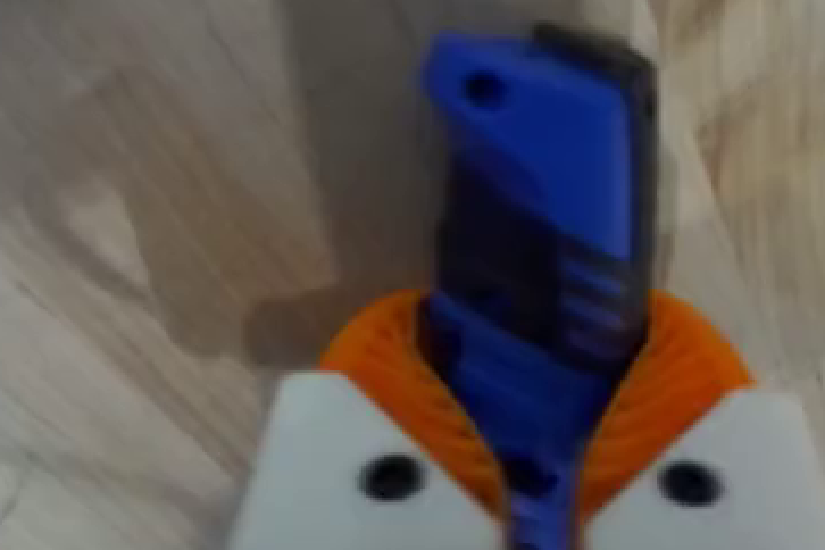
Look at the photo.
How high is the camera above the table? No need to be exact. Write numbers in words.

sixteen centimetres

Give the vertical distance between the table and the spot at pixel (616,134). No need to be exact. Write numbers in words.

five centimetres

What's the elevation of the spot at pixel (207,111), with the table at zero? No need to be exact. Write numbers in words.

zero centimetres

